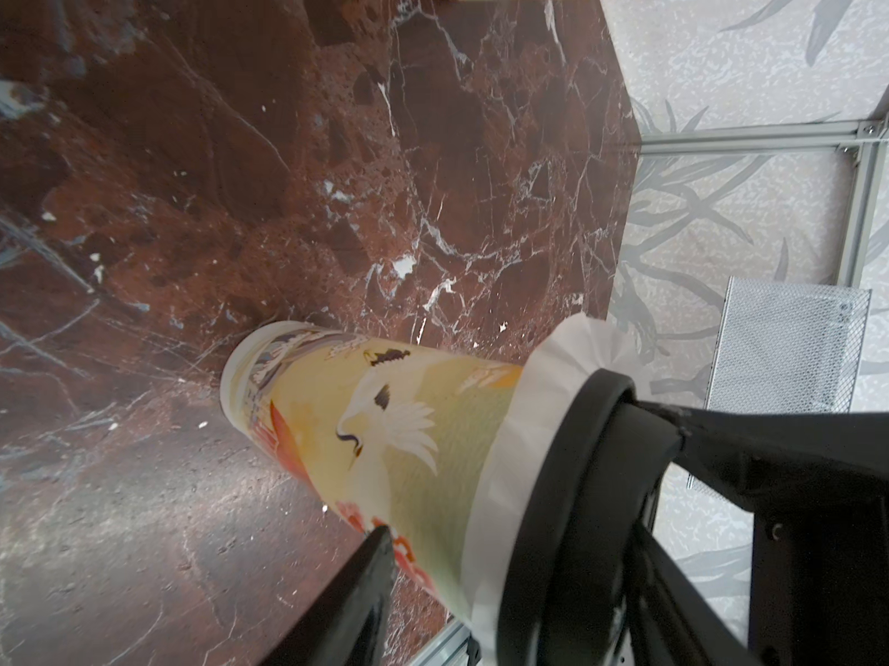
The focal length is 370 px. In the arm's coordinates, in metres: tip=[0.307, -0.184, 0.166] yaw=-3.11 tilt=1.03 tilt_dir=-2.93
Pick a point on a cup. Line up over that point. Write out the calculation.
Cup: at (388, 439)
Going straight down, the gripper lands at: (276, 424)
Offset right in the picture ≈ -0.001 m
Offset up in the picture ≈ 0.017 m (measured in the arm's xy plane; from this camera angle, the point appears below the landing spot)
Picture right, in the arm's axes = (cos(yaw), sin(yaw)) = (cos(-3.11), sin(-3.11)) = (-1.000, -0.032)
Picture up, in the arm's axes = (-sin(yaw), cos(yaw)) = (0.032, -1.000)
Move = offset right * picture right + offset up * picture up = -0.001 * (-1.000, -0.032) + 0.017 * (0.032, -1.000) = (0.002, -0.017) m
New position = tip + move = (0.307, -0.184) + (0.002, -0.017) = (0.309, -0.201) m
Distance to move = sqrt(0.002^2 + (-0.017)^2) = 0.017 m
Lined up before the move (within 0.02 m)? 0.017 < 0.02, so yes
